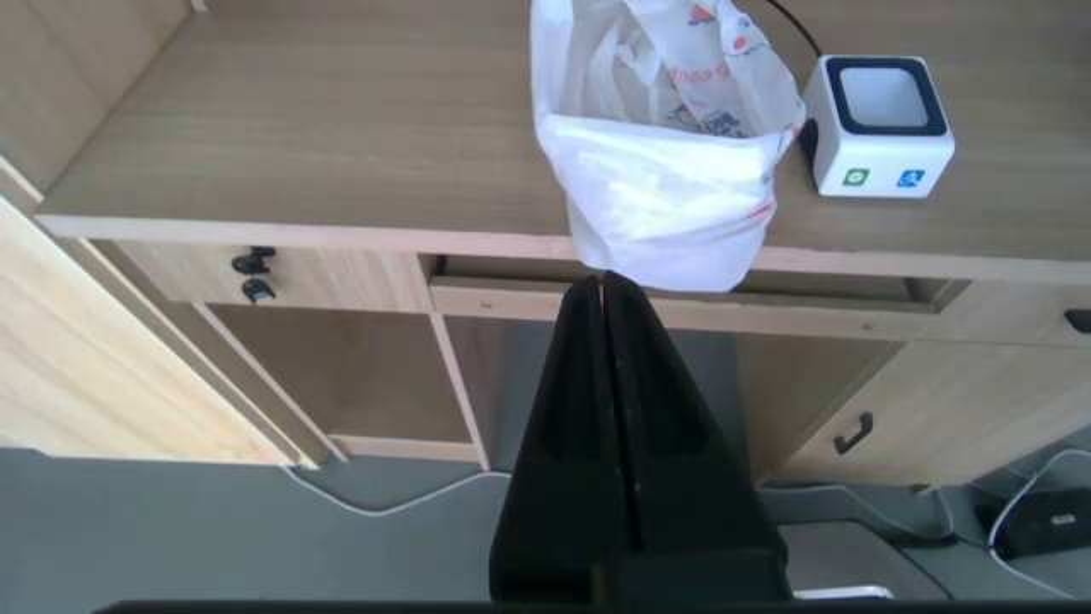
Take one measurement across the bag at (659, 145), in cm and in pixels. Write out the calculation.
Actual size ~ 17.1 cm
Edges: (541, 145), (788, 145)
Apparent size = 788 - 541 = 247 px
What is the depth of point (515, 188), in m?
0.495
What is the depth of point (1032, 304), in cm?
52.1
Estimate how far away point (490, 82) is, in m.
0.583
